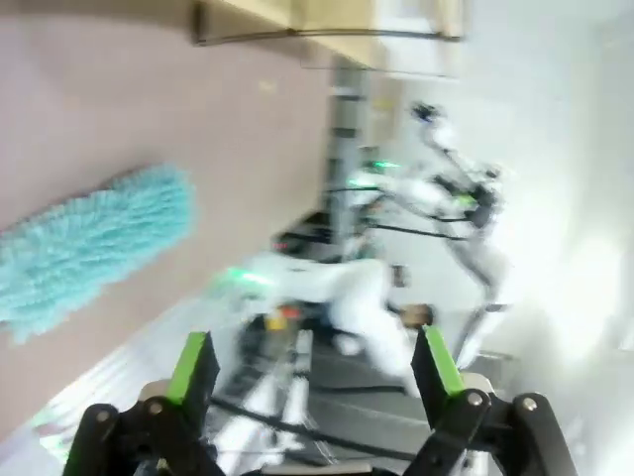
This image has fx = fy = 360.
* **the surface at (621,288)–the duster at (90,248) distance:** 2.80 meters
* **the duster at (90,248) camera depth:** 0.35 meters
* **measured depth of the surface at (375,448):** 0.61 meters
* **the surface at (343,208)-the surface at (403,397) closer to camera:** the surface at (343,208)
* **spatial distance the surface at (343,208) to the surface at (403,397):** 2.31 meters
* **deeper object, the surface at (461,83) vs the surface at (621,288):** the surface at (461,83)
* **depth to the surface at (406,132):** 3.24 meters
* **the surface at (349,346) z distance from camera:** 2.73 meters
